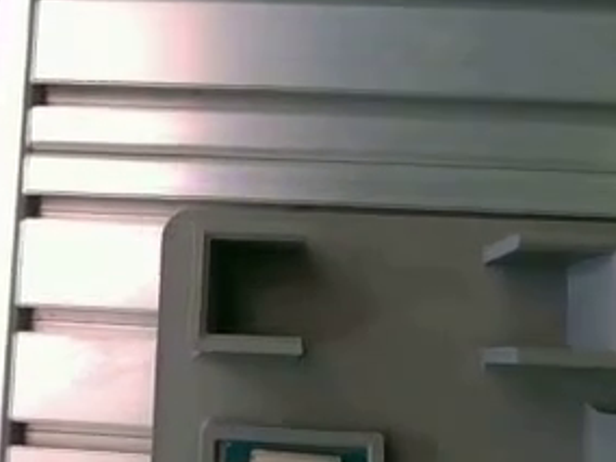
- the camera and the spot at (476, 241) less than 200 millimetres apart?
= nope
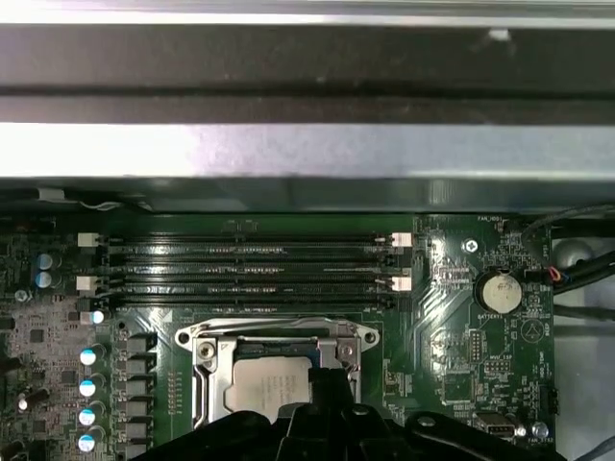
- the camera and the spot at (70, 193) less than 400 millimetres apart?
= yep
